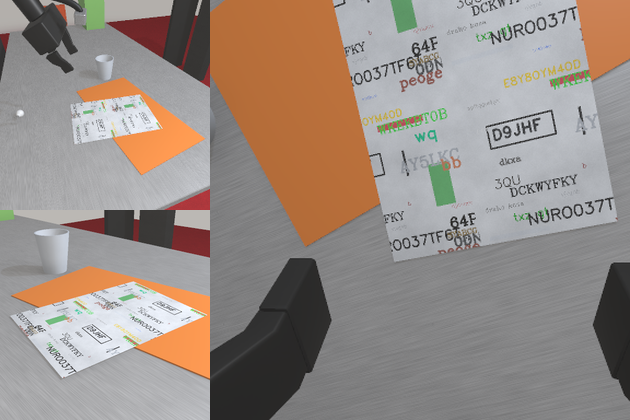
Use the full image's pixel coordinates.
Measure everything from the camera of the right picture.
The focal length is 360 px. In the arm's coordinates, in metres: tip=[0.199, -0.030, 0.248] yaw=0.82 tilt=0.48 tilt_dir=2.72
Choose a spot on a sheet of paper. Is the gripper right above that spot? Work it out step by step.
Sheet of paper: at (476, 119)
Spot straight below the gripper: (505, 209)
Offset right in the picture ~ -0.028 m
Offset up in the picture ~ 0.081 m
Picture right, in the arm's axes = (cos(yaw), sin(yaw)) = (cos(0.82), sin(0.82)) = (0.682, 0.731)
Picture up, in the arm's axes = (-sin(yaw), cos(yaw)) = (-0.731, 0.682)
Move = offset right * picture right + offset up * picture up = -0.028 * (0.682, 0.731) + 0.081 * (-0.731, 0.682) = (-0.078, 0.035) m
Target = tip + move = (0.199, -0.030) + (-0.078, 0.035) = (0.121, 0.005) m
Distance to move = sqrt((-0.078)**2 + 0.035**2) = 0.085 m
Lined up (within 0.02 m)? 0.085 >= 0.02, so no
